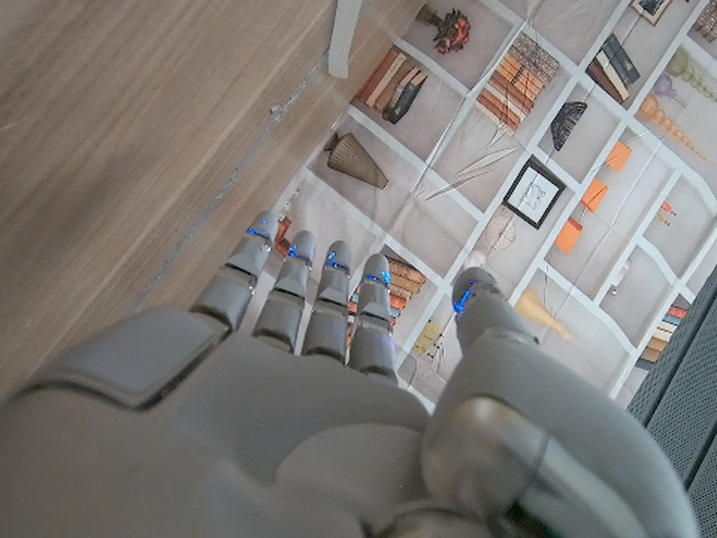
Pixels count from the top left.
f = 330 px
lens-to-spot at (88, 29) distance: 0.128m.
the spot at (317, 103) depth from viewpoint: 0.474m.
line length the spot at (531, 250) to the spot at (88, 29): 0.748m.
the spot at (448, 103) distance to camera: 0.692m.
measured depth of the spot at (649, 84): 0.766m.
the spot at (436, 120) depth from viewpoint: 0.686m.
the spot at (531, 250) range from camera: 0.713m.
